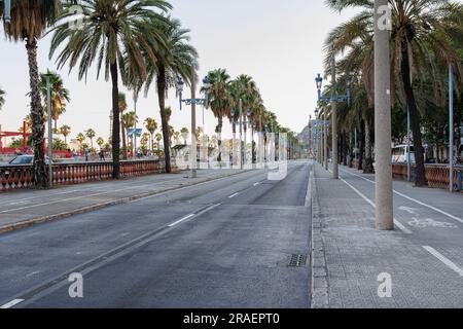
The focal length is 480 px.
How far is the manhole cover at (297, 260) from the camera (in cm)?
802.3
